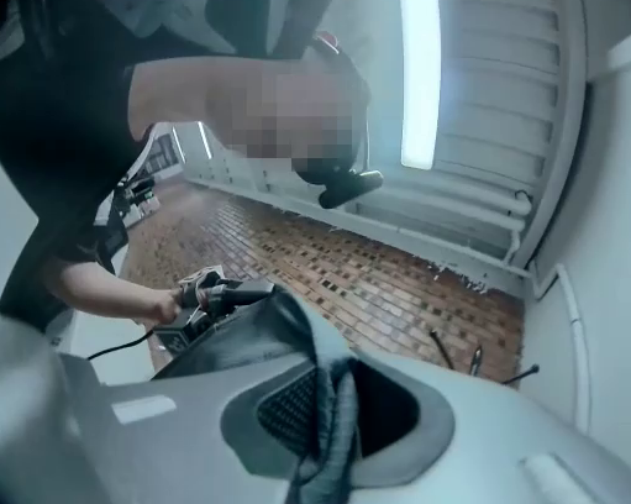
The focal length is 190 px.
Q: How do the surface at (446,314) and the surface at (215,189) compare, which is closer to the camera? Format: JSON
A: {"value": "surface at (446,314)"}
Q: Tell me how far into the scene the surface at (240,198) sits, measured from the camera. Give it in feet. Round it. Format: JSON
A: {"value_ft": 9}
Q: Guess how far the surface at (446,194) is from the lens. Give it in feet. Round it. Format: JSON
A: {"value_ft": 3}
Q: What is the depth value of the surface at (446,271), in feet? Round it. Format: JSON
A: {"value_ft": 3}
